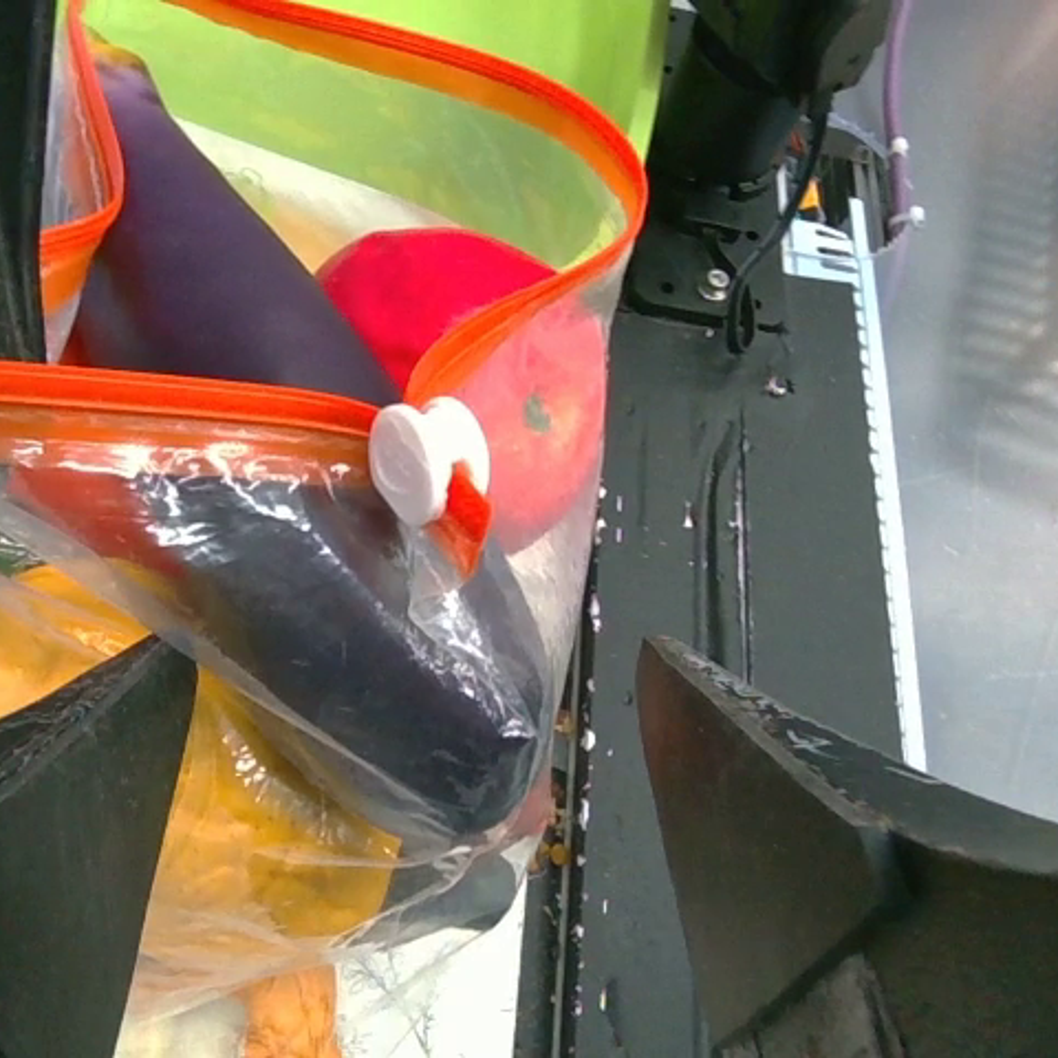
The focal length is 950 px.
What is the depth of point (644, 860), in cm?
32.2
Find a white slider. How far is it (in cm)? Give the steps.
Pixel: (424, 439)
Opposite edges: (374, 474), (485, 446)
Span in pixels = √((485 - 374)² + (474 - 446)²) = 114 px
True span ≈ 1.6 cm
Depth = focal length × true span / span in pixels = 950 × 1.6 / 114 = 13.3 cm
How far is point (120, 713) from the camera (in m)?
0.115
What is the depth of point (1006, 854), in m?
0.066
